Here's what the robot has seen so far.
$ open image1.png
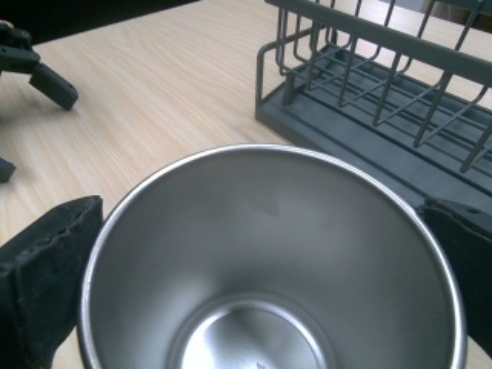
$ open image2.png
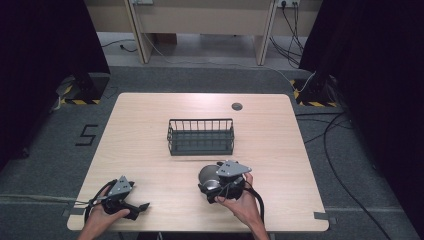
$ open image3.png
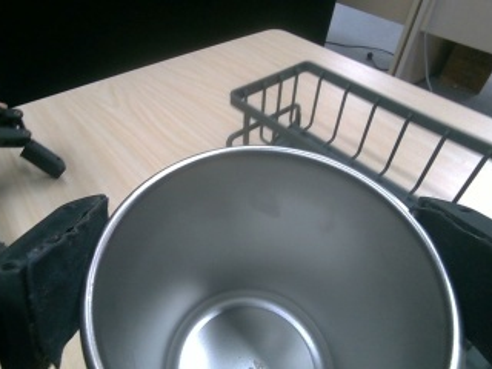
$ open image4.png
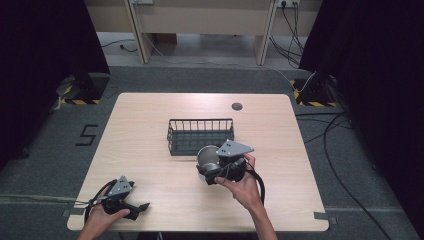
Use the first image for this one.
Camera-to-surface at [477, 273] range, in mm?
71 mm
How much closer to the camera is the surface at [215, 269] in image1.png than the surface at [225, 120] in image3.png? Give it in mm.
309 mm
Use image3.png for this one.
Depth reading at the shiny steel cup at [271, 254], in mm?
98 mm
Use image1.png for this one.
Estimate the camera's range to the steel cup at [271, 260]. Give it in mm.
98 mm
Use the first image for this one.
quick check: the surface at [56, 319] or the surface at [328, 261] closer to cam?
The surface at [56, 319]
